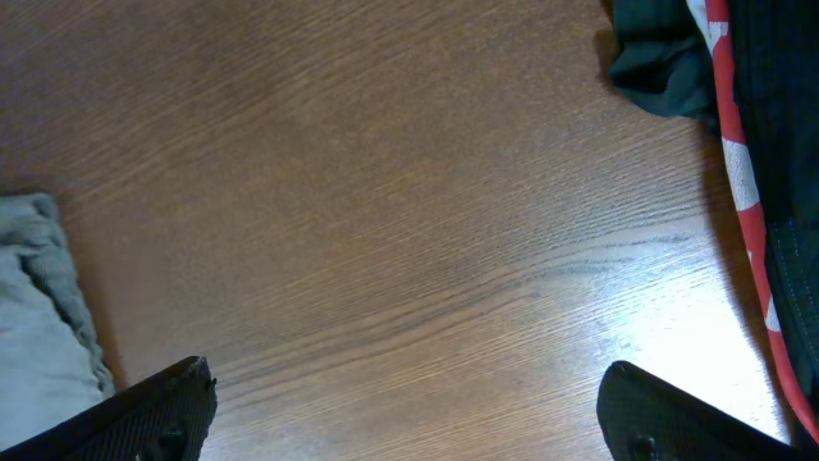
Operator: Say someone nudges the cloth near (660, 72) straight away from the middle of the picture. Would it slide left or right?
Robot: right
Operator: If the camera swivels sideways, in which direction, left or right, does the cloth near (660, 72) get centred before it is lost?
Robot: right
